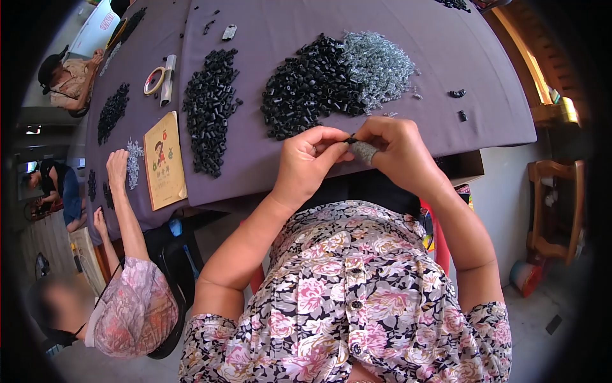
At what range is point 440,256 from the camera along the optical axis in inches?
12.80

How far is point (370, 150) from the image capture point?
0.747 ft

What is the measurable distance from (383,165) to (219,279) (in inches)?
11.34

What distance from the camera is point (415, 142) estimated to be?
0.607 feet

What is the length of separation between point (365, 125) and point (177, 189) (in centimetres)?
38.8

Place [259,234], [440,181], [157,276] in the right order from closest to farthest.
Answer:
[440,181]
[259,234]
[157,276]

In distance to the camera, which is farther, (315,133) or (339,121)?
(339,121)

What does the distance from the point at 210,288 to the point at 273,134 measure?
269mm

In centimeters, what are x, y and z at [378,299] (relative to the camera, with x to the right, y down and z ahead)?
(7.7, 9.9, 17.3)

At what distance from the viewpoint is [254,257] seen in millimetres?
286

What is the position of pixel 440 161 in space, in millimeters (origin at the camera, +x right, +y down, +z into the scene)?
(657, -194, 755)

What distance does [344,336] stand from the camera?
6.11 inches

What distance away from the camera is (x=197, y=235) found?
690mm

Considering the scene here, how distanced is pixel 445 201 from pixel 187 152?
44.9 centimetres

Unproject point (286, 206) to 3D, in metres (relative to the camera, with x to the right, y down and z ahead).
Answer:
(-0.022, 0.005, 0.256)

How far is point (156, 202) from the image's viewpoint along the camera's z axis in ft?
1.27

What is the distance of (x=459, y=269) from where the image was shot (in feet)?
0.81

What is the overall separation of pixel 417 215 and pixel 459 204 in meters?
0.19

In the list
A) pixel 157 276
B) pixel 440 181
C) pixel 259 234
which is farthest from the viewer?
pixel 157 276

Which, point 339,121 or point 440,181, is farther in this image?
point 339,121

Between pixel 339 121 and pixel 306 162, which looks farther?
pixel 339 121

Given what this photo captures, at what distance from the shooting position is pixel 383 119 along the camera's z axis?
0.20 metres

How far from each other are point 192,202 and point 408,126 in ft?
1.29
